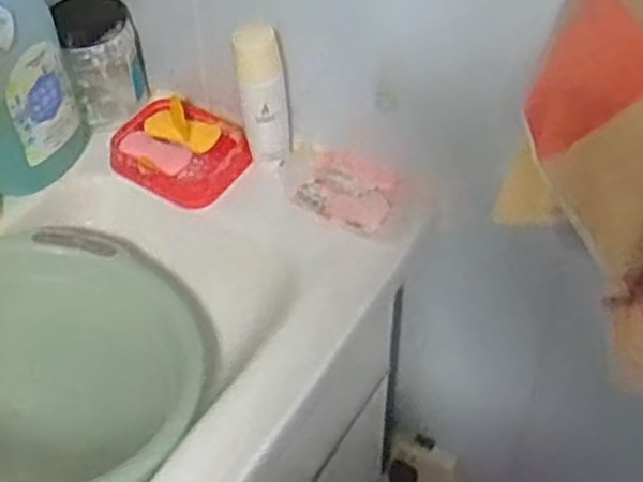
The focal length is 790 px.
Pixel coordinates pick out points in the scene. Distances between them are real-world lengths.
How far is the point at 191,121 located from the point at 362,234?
0.735 ft

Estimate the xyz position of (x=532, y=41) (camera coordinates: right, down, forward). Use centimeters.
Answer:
(16.9, -16.3, 65.3)

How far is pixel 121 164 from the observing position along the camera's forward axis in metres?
0.794

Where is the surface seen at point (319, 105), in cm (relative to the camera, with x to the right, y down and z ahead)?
(-0.2, -13.6, 79.1)

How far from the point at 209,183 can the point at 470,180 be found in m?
0.250

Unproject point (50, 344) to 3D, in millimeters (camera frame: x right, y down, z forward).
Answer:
(-254, 97, 734)

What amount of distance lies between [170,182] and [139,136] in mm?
77

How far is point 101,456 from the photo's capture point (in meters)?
0.716

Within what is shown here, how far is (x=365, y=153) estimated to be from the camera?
31.41 inches

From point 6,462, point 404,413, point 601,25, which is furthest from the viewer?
point 404,413

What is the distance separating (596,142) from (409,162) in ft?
0.900

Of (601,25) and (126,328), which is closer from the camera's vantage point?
(601,25)

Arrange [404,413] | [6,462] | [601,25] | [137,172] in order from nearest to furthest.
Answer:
[601,25], [6,462], [137,172], [404,413]

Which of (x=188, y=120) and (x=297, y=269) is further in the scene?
(x=188, y=120)

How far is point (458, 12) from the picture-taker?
26.77 inches

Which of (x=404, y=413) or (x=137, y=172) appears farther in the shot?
(x=404, y=413)

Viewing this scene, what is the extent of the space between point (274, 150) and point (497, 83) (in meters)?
0.219

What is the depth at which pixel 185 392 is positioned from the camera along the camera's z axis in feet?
2.169

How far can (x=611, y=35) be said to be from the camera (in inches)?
19.65

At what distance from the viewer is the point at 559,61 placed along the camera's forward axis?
0.529 metres

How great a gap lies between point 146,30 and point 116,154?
0.490ft

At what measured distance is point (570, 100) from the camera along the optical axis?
53.2 centimetres

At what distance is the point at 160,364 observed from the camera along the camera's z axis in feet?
2.391
